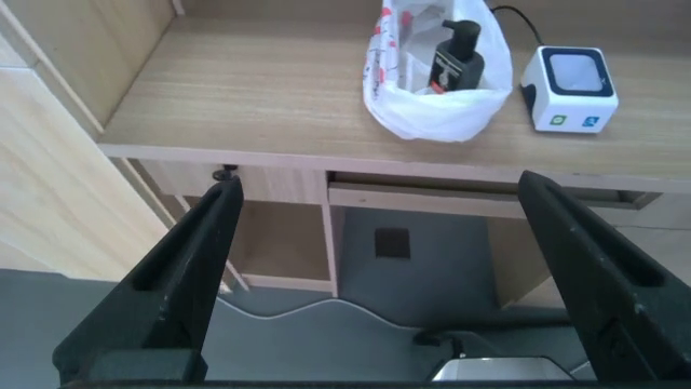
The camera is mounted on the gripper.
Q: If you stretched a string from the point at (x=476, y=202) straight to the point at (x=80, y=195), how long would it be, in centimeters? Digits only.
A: 69.6
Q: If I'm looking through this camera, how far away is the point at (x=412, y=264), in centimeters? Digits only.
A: 116.0
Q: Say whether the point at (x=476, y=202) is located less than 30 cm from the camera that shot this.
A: No
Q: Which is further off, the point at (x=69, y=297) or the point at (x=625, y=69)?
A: point at (x=69, y=297)
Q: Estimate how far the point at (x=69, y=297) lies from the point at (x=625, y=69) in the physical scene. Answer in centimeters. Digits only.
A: 154.0
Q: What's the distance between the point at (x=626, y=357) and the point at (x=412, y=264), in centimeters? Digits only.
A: 110.5
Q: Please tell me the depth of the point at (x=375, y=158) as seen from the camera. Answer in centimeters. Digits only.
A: 47.9
